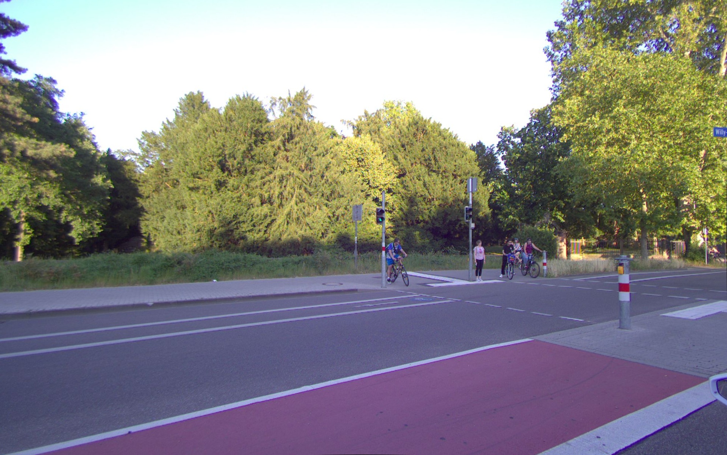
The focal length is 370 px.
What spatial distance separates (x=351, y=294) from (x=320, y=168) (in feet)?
82.6

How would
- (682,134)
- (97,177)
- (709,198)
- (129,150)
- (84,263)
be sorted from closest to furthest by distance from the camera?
(84,263)
(682,134)
(709,198)
(97,177)
(129,150)

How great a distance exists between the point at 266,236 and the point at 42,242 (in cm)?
2891

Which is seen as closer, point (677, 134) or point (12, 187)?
point (677, 134)

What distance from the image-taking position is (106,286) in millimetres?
12382

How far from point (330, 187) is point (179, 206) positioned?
53.2 ft

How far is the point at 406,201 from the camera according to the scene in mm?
39104

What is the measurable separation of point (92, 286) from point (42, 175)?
89.9 ft

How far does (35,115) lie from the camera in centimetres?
3277

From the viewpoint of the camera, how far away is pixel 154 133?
4107cm

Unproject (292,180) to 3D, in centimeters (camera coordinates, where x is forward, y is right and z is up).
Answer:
(3559, -703, 456)

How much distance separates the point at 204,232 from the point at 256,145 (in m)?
13.6

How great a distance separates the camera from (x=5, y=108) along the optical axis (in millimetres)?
26511

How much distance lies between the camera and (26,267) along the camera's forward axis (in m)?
12.7

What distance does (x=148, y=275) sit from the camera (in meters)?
14.0

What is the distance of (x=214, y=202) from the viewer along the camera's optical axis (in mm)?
30120

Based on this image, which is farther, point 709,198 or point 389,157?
point 389,157

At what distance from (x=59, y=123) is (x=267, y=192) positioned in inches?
782

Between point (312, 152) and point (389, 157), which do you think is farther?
point (389, 157)

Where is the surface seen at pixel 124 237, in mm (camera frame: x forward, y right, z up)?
(64750, -41937, -1240)

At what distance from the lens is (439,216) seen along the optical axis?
124 ft

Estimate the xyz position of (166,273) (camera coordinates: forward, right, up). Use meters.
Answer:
(14.46, -7.75, -1.62)

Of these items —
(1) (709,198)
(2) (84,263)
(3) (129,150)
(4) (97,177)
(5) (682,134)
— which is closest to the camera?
(2) (84,263)
